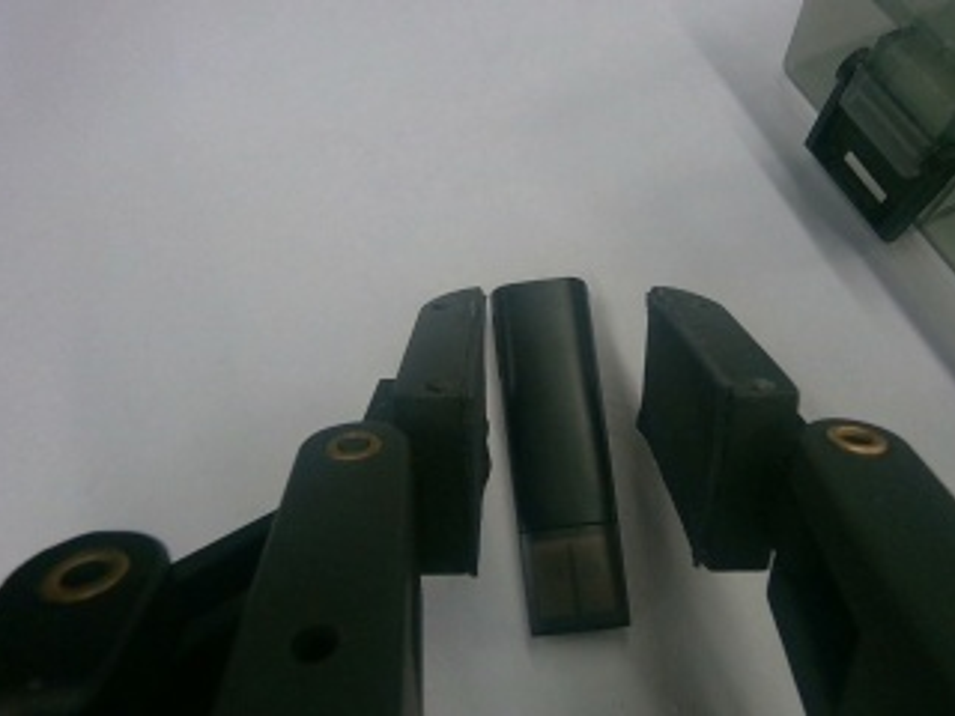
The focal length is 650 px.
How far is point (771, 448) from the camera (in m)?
0.075
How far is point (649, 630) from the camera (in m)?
0.105
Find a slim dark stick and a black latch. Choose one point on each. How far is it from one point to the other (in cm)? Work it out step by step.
Slim dark stick: pixel (562, 448), depth ≈ 10.1 cm
Black latch: pixel (884, 141), depth ≈ 11.3 cm
Gap in the image plane ≈ 7.8 cm
Depth gap = 11.3 - 10.1 = 1.2 cm
Straight-line distance = √(gap in the image plane² + depth gap²) = √(7.8² + 1.2²) = 7.9 cm
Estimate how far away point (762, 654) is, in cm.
10.2
